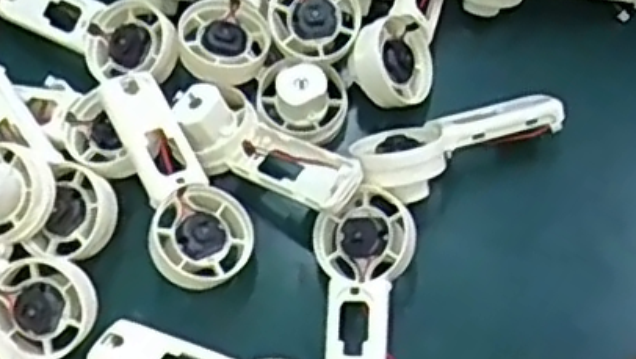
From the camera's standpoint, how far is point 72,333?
0.35m

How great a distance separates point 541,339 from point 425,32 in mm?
145

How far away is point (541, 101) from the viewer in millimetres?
374

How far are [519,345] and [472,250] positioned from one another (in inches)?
1.75

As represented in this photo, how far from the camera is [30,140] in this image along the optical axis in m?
0.36

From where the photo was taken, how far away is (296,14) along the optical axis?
1.256ft

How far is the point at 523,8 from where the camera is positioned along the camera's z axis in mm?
407

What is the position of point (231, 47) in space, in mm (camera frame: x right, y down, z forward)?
(-38, -58, 385)

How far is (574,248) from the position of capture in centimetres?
37.4

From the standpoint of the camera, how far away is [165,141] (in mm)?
361

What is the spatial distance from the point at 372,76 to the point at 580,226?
0.370 ft

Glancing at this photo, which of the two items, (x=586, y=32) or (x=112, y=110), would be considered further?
(x=586, y=32)

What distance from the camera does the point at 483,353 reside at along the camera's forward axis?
35.1cm

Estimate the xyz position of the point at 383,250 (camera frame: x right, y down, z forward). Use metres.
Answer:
(0.026, 0.028, 0.348)

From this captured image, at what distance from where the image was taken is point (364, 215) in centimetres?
35.3

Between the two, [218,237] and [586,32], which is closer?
[218,237]

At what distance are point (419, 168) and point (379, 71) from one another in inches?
1.77

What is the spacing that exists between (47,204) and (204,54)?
0.09 m

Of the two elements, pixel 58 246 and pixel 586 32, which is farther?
pixel 586 32

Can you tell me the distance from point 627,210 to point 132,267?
0.709 feet

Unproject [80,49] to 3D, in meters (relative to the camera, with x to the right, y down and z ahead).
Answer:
(-0.105, -0.058, 0.394)
